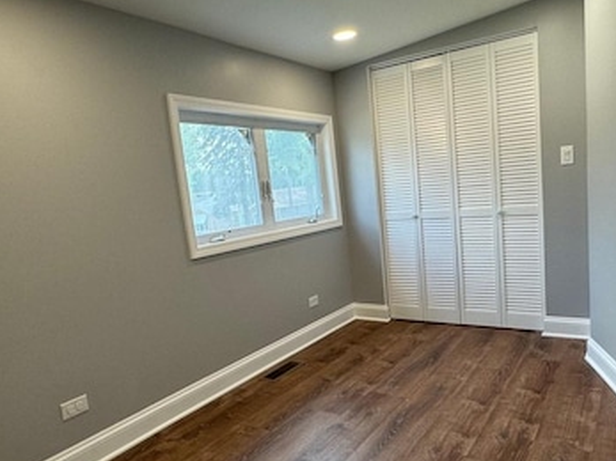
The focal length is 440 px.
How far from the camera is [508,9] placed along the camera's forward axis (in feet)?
10.6

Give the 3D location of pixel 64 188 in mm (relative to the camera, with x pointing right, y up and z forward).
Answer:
(-1183, 194, 2213)

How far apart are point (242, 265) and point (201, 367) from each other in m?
0.75

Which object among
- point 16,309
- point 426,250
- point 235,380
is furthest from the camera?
point 426,250

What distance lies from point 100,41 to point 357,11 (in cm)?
152

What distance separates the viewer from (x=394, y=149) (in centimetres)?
392

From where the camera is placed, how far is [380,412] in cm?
244

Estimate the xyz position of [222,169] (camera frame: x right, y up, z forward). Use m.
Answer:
(-0.60, 0.42, 3.19)

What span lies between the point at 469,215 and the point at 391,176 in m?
0.78

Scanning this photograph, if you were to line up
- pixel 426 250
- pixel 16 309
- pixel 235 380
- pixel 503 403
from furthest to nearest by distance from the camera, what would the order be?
pixel 426 250, pixel 235 380, pixel 503 403, pixel 16 309

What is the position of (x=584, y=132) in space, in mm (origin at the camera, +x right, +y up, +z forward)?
(1932, 674, 3019)

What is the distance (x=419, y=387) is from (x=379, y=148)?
7.13 feet

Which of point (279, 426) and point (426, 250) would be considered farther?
point (426, 250)

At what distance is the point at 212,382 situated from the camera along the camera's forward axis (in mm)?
2849

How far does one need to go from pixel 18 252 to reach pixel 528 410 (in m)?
2.65

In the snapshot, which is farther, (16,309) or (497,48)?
(497,48)

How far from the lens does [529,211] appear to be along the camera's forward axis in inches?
130

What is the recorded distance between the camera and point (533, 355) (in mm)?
2959

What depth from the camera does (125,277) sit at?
2.43m

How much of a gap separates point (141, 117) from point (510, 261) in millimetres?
2853

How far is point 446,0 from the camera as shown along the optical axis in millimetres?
2879

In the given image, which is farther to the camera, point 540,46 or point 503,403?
point 540,46

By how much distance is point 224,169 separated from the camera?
3.20 m
